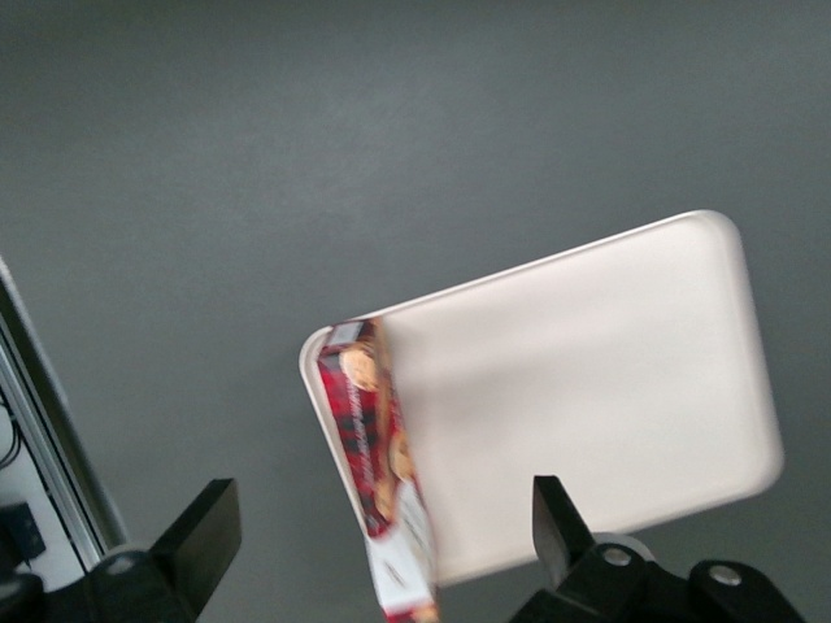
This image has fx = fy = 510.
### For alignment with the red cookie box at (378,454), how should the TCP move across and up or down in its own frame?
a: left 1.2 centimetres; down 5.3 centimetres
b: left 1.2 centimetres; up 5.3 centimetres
a: left 1.2 centimetres; down 5.3 centimetres

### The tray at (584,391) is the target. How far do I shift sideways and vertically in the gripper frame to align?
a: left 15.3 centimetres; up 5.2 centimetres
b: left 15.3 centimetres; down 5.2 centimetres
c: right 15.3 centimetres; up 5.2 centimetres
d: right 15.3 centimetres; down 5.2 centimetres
d: right 15.3 centimetres; down 5.2 centimetres

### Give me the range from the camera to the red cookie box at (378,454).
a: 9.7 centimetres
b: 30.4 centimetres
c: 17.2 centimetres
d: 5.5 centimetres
b: 30.4 centimetres

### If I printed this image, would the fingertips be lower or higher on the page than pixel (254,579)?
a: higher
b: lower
a: higher

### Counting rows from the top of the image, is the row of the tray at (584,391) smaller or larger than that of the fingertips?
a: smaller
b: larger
a: smaller

